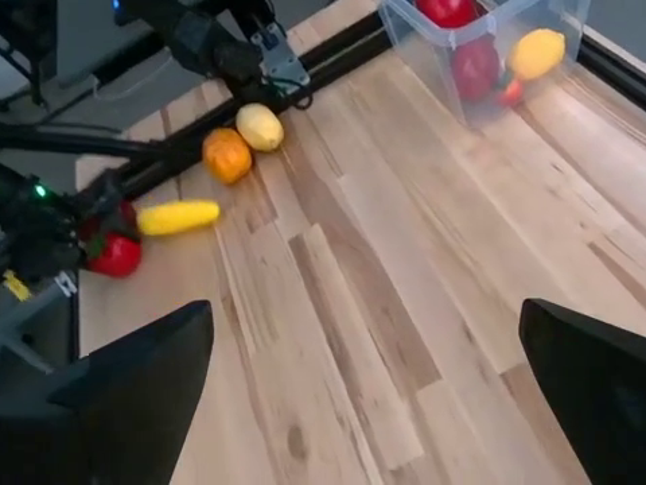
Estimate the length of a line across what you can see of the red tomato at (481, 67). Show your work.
Physical size ≈ 5.0 cm
Edges: (452, 76), (499, 62)
Size in the image = √((499 − 452)² + (76 − 62)²) = 49 px
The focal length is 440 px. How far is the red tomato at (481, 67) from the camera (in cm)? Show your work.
Depth = focal length × physical size / size in the image = 440 × 5.0 / 49 = 44.9 cm
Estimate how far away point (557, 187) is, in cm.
44.7
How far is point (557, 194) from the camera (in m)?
0.444
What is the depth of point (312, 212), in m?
0.545
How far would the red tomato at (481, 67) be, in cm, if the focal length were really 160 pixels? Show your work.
Depth = focal length × physical size / size in the image = 160 × 5.0 / 49 = 16.3 cm
